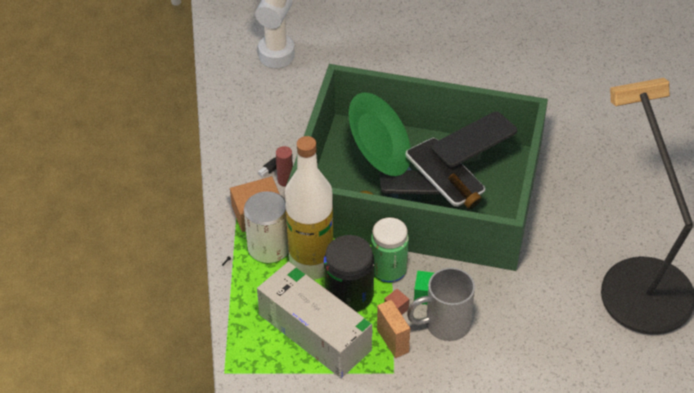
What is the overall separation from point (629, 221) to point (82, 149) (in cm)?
170.4

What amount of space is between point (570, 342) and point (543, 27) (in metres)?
0.753

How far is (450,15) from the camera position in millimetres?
2778

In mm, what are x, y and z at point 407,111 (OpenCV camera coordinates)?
(112, -156, 2548)

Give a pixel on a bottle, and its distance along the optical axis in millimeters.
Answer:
(308,212), 2216 millimeters

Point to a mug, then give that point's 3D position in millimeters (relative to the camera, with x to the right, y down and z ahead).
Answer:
(443, 313), at (155, 188, 2215)

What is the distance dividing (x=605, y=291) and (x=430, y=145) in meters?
0.398

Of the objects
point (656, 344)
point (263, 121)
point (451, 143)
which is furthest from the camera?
point (263, 121)

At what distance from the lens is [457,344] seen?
226.6cm

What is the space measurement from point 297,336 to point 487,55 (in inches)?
30.09

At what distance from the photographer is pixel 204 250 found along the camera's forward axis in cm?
341.6

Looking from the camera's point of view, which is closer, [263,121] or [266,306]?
[266,306]

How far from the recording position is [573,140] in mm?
2555

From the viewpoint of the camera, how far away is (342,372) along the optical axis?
2215mm

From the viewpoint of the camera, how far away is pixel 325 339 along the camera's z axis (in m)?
2.183

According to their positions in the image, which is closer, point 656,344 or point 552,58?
point 656,344

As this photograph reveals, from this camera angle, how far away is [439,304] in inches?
86.64

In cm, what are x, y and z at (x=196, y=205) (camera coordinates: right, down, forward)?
(-38.2, 2.4, 351.0)

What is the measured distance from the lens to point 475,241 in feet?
7.630
